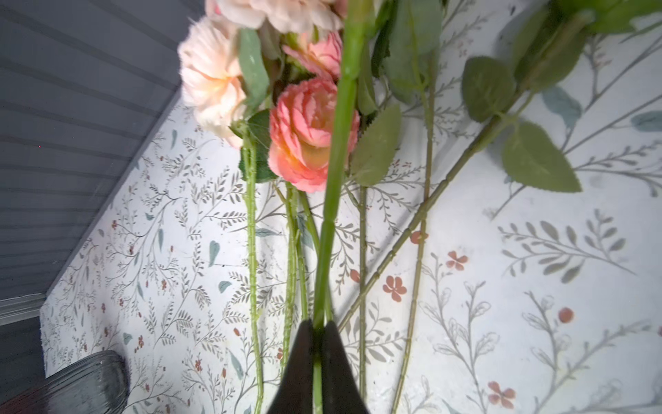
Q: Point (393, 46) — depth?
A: 146 mm
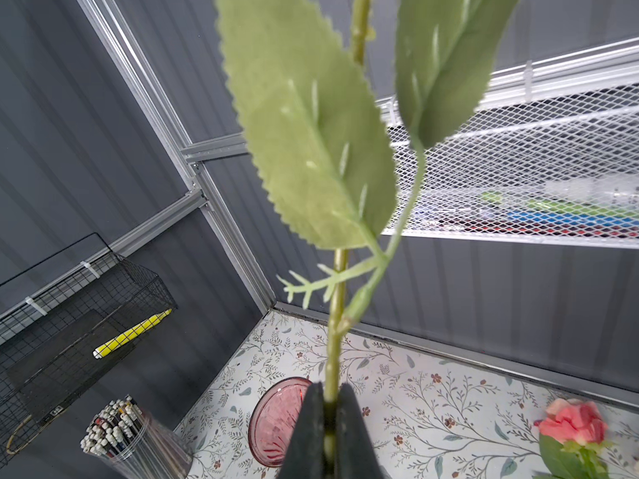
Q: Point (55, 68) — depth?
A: 533 mm
